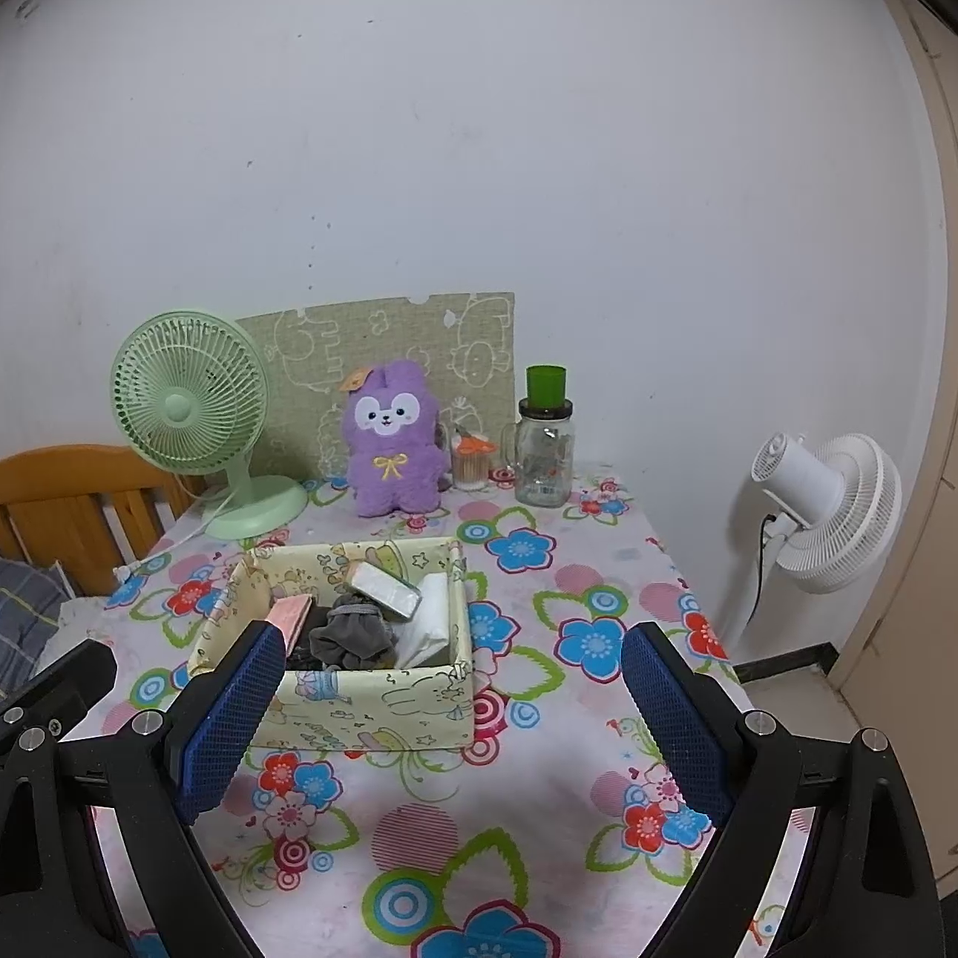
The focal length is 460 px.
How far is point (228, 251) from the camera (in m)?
0.57
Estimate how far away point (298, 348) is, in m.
0.66
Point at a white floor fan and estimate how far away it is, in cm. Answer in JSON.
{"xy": [827, 504], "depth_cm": 55.2}
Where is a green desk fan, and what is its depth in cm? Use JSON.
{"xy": [192, 416], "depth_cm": 47.3}
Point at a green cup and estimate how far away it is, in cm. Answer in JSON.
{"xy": [546, 386], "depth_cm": 55.8}
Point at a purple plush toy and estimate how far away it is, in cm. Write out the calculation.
Position in the image: (391, 442)
Endpoints: (348, 444), (435, 434)
Size in pixels = sqrt((435 - 348)^2 + (444 - 434)^2) = 88 px
True size: about 12.2 cm
Depth = focal length * true size / size in pixels = 460 * 12.2 / 88 = 63.8 cm
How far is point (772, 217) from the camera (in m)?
0.53
